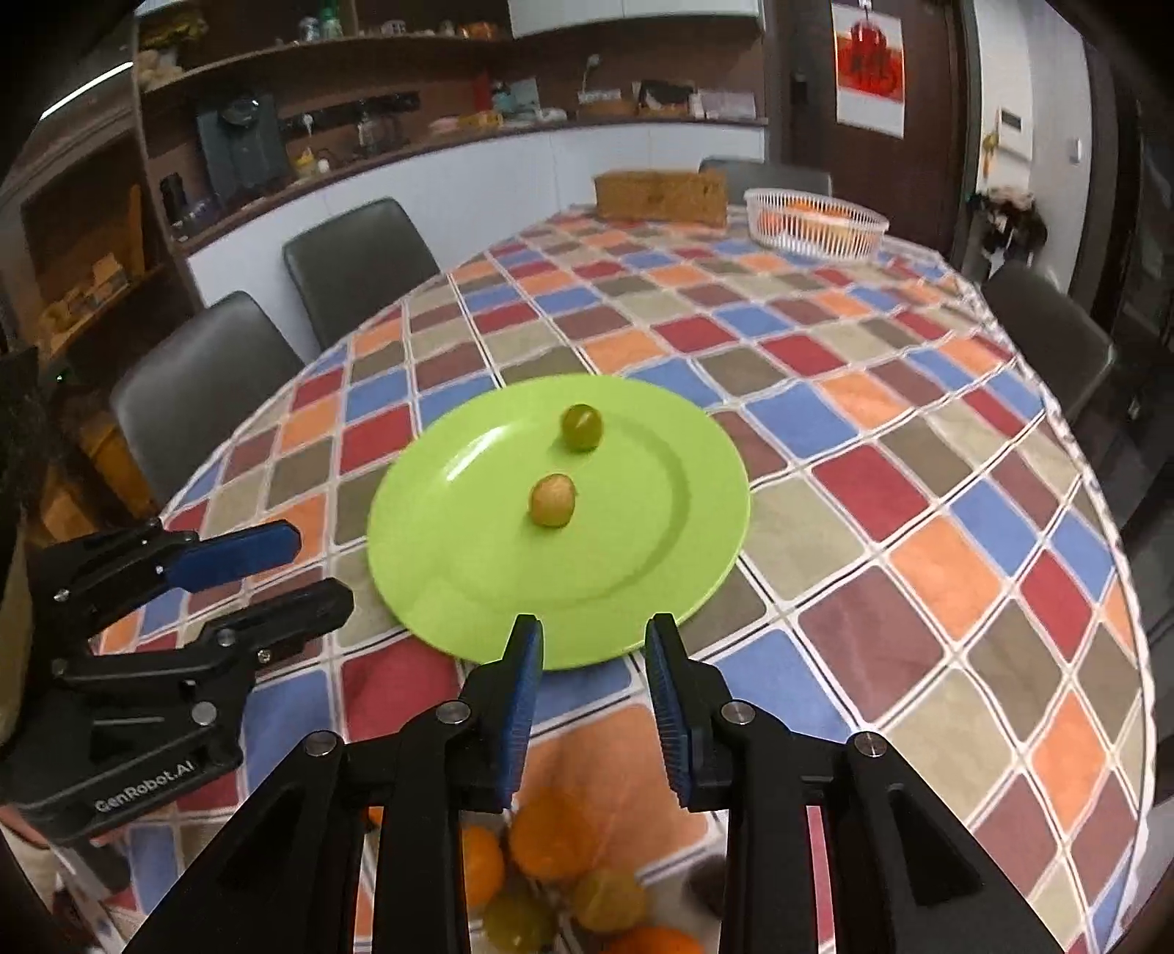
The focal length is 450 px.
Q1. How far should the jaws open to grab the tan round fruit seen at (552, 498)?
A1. 25 mm, roughly.

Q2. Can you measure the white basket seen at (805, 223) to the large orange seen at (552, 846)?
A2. That's roughly 802 mm.

